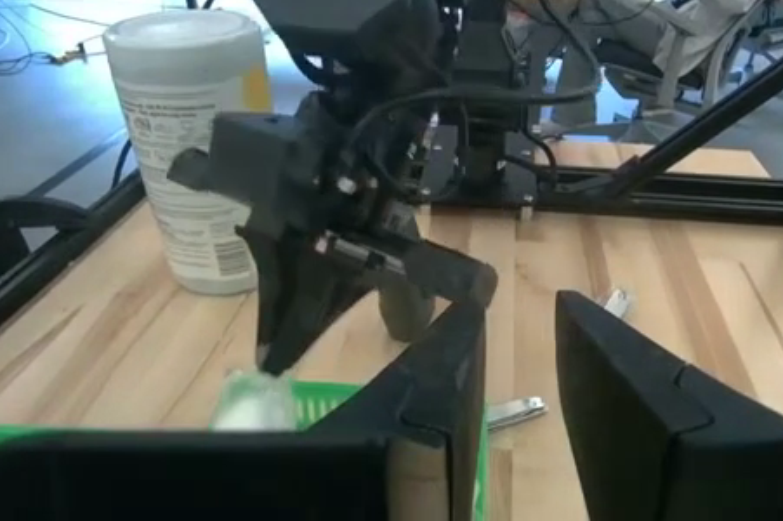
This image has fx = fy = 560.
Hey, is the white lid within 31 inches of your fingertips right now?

yes

